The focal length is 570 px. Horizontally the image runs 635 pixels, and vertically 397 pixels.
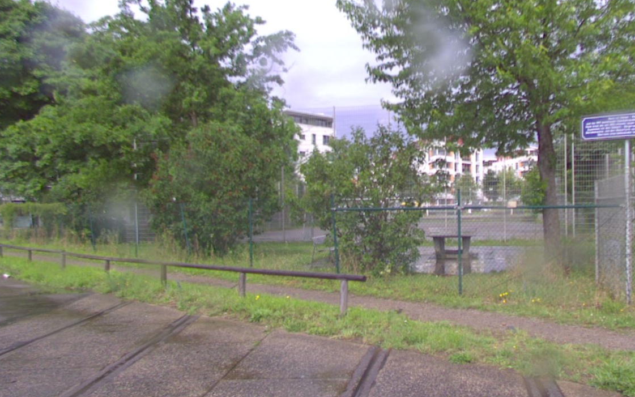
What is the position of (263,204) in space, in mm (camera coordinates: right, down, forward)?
(-1627, 195, 17770)

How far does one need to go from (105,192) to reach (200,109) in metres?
5.86

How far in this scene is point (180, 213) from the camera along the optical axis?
17073 millimetres

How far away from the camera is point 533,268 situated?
11.2m

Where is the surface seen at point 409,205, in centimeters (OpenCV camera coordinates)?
(224, 16, 1344)

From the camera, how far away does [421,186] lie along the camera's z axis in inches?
481

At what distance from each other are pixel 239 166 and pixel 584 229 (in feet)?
80.2

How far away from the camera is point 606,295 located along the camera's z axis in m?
8.59

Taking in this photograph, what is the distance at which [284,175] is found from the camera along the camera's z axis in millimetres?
20615

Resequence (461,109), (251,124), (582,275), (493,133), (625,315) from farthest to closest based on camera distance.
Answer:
(251,124) → (461,109) → (493,133) → (582,275) → (625,315)

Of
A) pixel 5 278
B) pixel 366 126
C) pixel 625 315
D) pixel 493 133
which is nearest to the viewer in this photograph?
pixel 625 315

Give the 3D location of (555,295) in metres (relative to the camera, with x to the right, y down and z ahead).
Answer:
(3.90, 1.55, 8.81)

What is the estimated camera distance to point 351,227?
40.3 feet

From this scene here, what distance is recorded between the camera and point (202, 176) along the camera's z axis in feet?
57.1

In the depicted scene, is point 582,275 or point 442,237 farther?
point 442,237

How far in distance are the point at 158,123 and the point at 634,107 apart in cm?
1778

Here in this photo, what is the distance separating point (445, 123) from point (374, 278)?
3.99m

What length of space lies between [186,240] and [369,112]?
39.8 ft

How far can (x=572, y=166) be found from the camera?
29344 millimetres

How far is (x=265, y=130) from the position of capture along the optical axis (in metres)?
21.4

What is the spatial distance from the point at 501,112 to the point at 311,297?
536cm

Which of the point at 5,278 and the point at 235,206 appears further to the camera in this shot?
the point at 235,206

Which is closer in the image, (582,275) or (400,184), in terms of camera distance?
(582,275)
